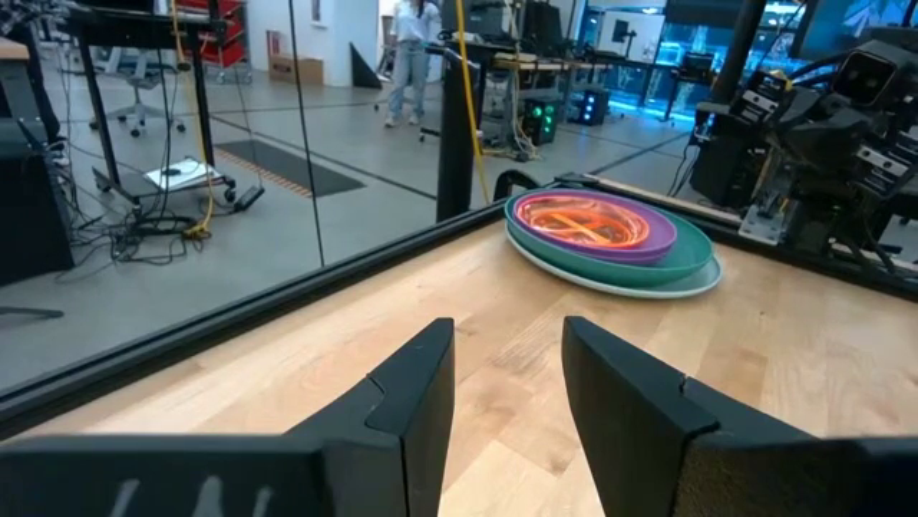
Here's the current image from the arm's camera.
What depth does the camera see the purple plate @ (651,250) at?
around 49.8 centimetres
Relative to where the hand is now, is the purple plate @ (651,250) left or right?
right
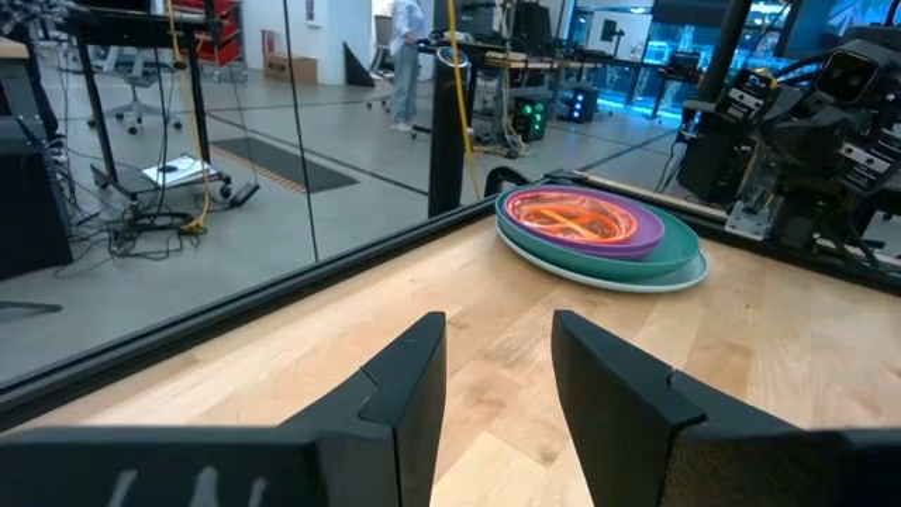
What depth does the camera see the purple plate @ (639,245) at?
around 49.8 centimetres
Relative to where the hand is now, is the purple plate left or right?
right
